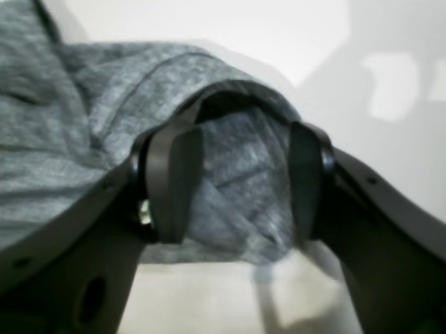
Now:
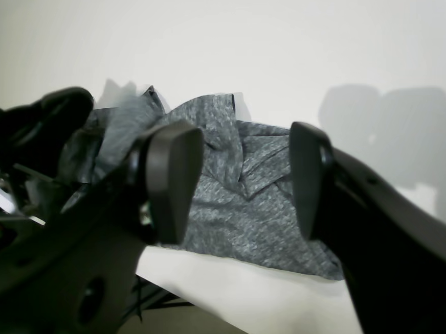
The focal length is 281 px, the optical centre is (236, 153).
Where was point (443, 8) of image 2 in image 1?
out of view
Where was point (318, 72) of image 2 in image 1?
out of view
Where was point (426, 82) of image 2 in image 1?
out of view
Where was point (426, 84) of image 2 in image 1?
out of view
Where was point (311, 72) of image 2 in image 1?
out of view
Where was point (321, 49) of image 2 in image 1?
out of view
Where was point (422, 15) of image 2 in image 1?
out of view
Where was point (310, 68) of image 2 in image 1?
out of view
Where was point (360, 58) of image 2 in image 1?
out of view
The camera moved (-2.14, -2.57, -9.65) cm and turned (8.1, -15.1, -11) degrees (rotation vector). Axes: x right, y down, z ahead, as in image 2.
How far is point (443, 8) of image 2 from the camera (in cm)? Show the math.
Match in image 1: out of view, so can't triangulate
Depth by eye ≈ 19.5 cm
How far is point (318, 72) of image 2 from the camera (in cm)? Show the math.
Match in image 1: out of view, so can't triangulate
Depth by eye ≈ 23.2 cm
